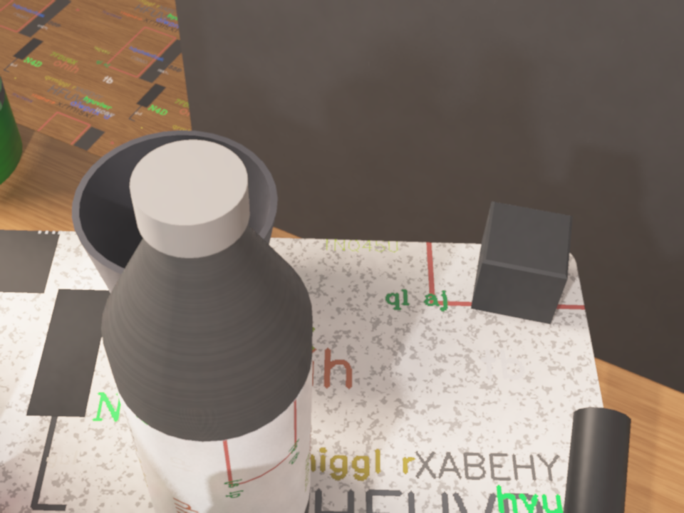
How far apart are pixel x=263, y=415 and the cube seen at x=522, y=263 in real space, point to point? Report lengths in cm. Answer: ~19.3 cm
Is distance camera to the cube seen at x=522, y=263 smaller than 20 cm? Return a boolean. Answer: False
Between the bottle seen at x=211, y=343 and pixel x=419, y=271, which is at greater depth? Answer: Pixel x=419, y=271
